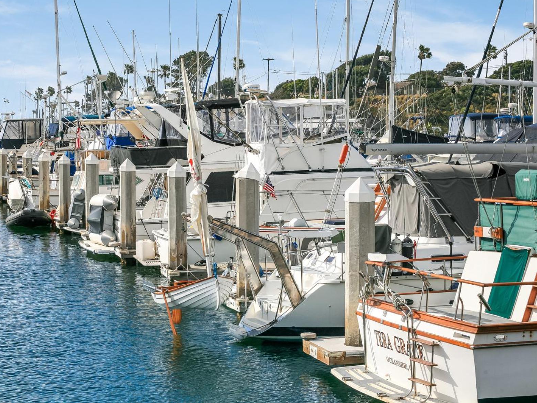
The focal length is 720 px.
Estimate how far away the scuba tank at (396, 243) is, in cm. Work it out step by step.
Edges: (396, 234), (396, 253)
Actual size ≈ 34.9 cm
Size in pixels = 253 - 234 = 19 px
Depth = focal length × actual size / size in pixels = 720 × 34.9 / 19 = 1322.5 cm
